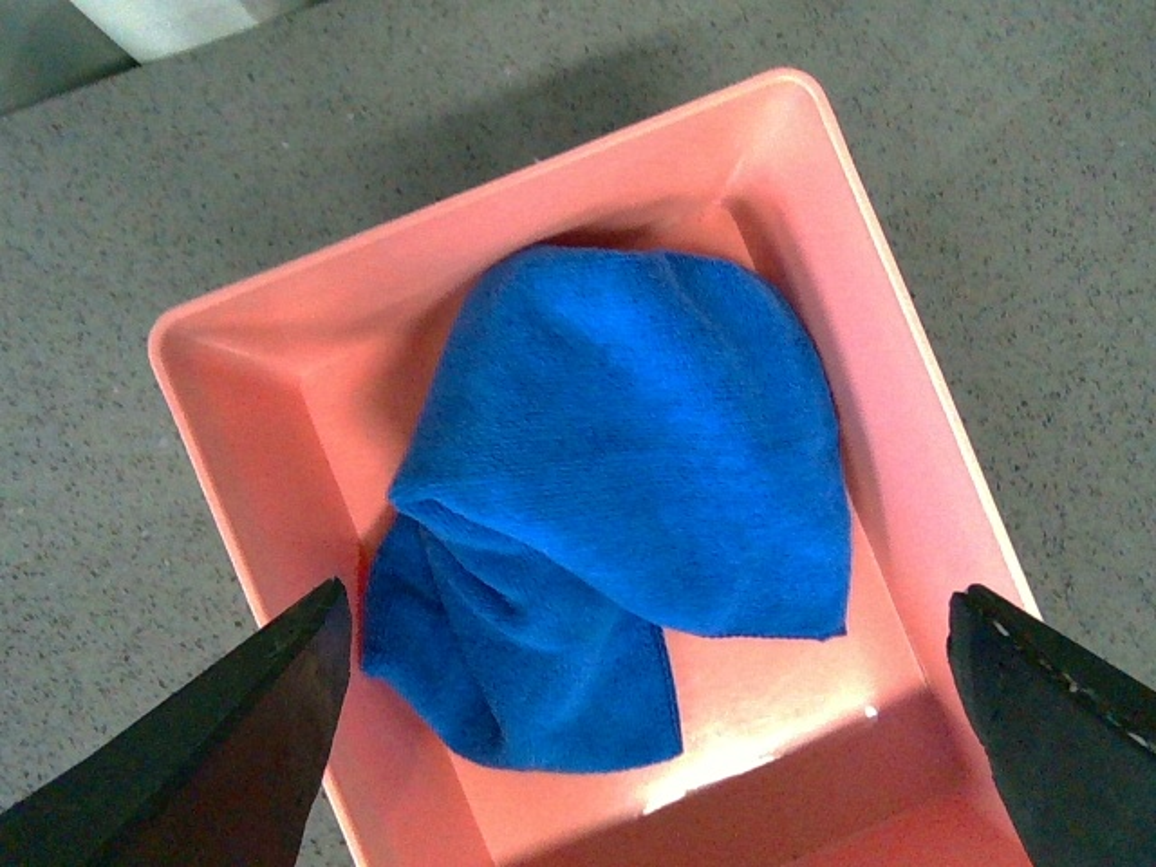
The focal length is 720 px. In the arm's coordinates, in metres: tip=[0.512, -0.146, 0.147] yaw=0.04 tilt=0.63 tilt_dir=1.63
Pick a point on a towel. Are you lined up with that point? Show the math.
Towel: at (624, 515)
Where the gripper would land, going straight down: (602, 547)
Error right in the image ~ 0.007 m
Error up in the image ~ 0.012 m
Image right, in the arm's axes = (cos(yaw), sin(yaw)) = (cos(0.04), sin(0.04)) = (0.999, 0.040)
Image up, in the arm's axes = (-sin(yaw), cos(yaw)) = (-0.040, 0.999)
Move = error right * image right + error up * image up = 0.007 * (0.999, 0.040) + 0.012 * (-0.040, 0.999) = (0.007, 0.012) m
New position = tip + move = (0.512, -0.146) + (0.007, 0.012) = (0.519, -0.134) m
Distance to move = sqrt(0.007**2 + 0.012**2) = 0.014 m
Lined up (within 0.02 m)? 0.014 < 0.02, so yes
